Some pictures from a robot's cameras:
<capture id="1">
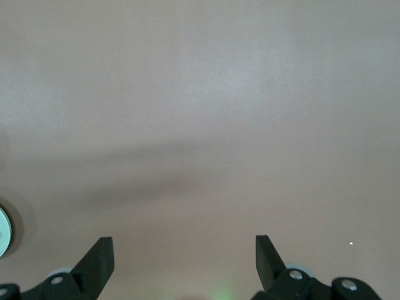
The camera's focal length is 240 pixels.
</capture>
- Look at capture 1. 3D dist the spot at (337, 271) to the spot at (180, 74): 27.6 inches
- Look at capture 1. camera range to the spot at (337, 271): 27.0 inches
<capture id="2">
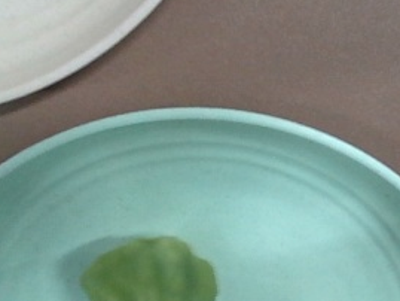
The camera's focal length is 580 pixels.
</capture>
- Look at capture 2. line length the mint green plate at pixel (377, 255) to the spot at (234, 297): 2.1 inches
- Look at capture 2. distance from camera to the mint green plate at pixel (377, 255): 7.8 inches
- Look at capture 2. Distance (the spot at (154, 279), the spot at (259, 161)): 2.1 inches
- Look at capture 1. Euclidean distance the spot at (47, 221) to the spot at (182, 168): 15.7 inches
